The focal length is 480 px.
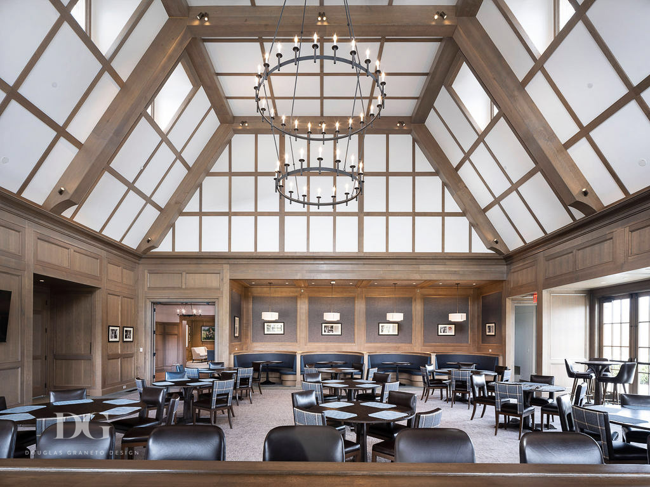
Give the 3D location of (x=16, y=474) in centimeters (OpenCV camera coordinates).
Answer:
(-132, 99, 207)

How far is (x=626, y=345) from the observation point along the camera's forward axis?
9992mm

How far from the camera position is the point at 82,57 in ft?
22.1

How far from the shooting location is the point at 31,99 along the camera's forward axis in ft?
21.2

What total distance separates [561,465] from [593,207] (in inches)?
266

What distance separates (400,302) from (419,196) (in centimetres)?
388

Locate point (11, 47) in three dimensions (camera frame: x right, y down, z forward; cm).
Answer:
(-378, -236, 580)

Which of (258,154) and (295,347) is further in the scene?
(295,347)

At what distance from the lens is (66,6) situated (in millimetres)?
5984

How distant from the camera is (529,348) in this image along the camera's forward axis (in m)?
15.1

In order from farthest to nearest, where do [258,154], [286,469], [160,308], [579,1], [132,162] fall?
[160,308]
[258,154]
[132,162]
[579,1]
[286,469]

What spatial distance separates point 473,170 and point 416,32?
144 inches

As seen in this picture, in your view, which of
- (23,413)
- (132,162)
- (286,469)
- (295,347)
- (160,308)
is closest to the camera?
(286,469)

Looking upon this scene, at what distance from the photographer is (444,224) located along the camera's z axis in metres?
12.2

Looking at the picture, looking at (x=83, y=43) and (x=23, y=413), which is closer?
(x=23, y=413)

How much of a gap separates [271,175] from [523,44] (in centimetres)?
668

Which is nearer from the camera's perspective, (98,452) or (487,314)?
(98,452)

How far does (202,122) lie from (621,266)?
8.67m

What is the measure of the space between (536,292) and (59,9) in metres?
9.98

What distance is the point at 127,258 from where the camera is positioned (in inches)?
456

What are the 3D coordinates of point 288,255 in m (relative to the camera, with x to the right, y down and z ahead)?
(-0.92, 0.30, 12.15)

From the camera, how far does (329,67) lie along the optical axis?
9742mm

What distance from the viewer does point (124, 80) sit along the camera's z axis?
7949 mm
